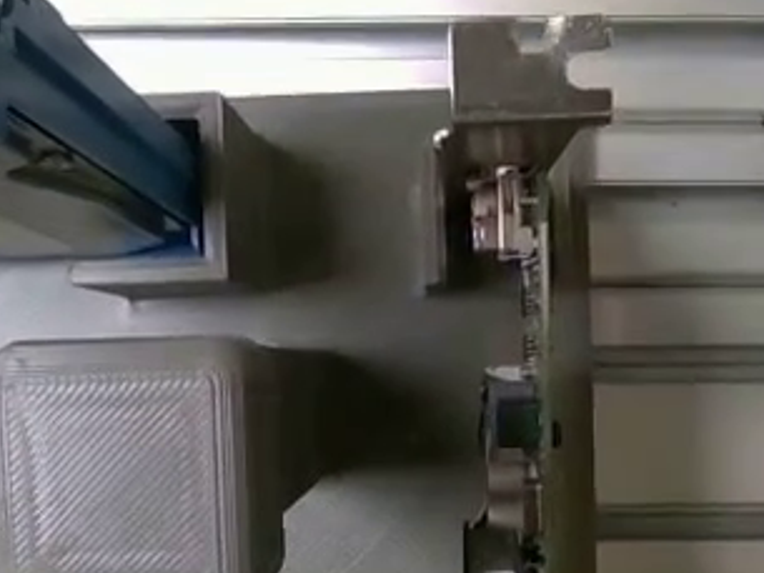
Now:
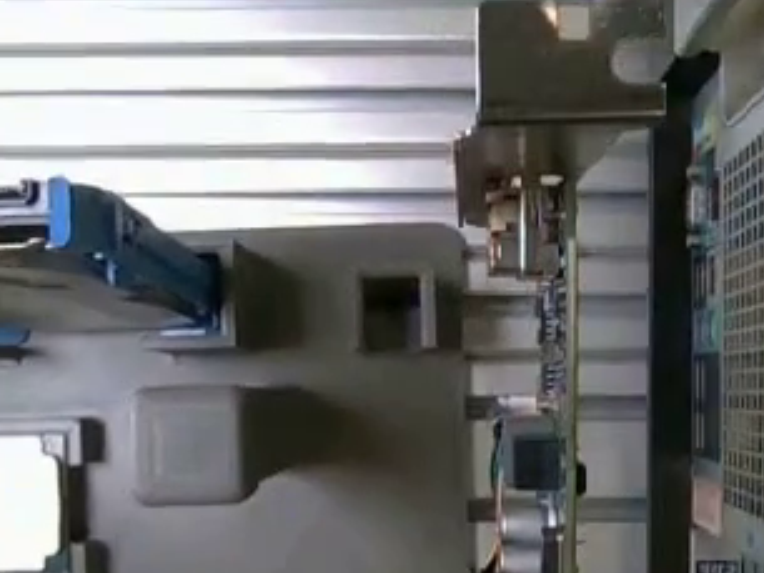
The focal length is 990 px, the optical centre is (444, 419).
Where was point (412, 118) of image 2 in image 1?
out of view
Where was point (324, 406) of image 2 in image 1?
[368, 373]
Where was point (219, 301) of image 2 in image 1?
[200, 203]
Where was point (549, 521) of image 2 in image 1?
moved
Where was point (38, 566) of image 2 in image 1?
out of view
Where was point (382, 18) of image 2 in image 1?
out of view
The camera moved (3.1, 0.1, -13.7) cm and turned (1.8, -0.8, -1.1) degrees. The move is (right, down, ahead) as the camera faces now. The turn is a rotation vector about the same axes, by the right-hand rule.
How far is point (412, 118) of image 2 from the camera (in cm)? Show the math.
Same point in image 1: out of view, so can't triangulate
Depth by eye ~ 38.3 cm
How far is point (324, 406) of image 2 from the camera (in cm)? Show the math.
Same point in image 1: (368, 373)
Lens distortion: small
With the camera's turn undone = (368, 373) rotated by (-1.8, 0.8, 1.1) degrees = (383, 403)
Shift in x = 383 - 324 = 59 px
Pixels from centre = 383 - 444 = -61 px
Depth = (focal length * move right - pixels from centre * move ahead) / shift = (990 * 3.1 - (-61) * (-13.7)) / 59 = (3069 - 835.7) / 59 = 2233.3 / 59 = 37.9 cm
